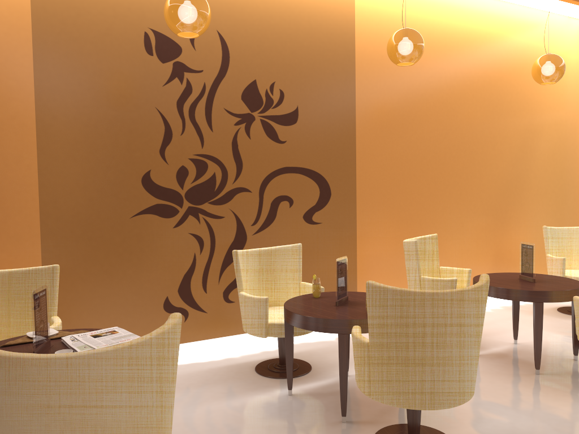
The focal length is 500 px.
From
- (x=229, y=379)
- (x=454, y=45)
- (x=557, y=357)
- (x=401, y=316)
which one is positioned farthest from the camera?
(x=454, y=45)

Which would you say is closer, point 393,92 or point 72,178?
point 72,178

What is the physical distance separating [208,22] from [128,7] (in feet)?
4.86

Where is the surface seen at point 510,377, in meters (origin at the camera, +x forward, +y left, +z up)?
(3.94, -1.74, -1.26)

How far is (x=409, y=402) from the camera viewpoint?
261 centimetres

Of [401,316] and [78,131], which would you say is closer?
[401,316]

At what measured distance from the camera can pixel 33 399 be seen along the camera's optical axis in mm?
1593

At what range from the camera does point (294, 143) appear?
508 cm

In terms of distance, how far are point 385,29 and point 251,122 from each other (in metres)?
1.98

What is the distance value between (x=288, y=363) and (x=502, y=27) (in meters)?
5.25

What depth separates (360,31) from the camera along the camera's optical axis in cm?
540

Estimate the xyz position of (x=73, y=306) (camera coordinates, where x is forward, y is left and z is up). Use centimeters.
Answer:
(417, 179, -74)

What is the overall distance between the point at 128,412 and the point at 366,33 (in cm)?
477

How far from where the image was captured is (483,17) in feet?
20.6

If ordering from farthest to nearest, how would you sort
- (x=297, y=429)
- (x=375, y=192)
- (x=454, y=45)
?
1. (x=454, y=45)
2. (x=375, y=192)
3. (x=297, y=429)

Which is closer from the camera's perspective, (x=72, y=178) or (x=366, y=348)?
(x=366, y=348)

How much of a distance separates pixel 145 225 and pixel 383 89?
300cm

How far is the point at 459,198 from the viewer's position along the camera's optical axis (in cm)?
620

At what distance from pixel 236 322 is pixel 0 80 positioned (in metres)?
2.87

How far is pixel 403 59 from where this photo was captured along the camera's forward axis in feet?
13.0

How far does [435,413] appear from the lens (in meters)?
3.33

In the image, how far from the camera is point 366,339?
274cm

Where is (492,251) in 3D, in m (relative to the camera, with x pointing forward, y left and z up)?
(6.52, -2.64, -0.44)
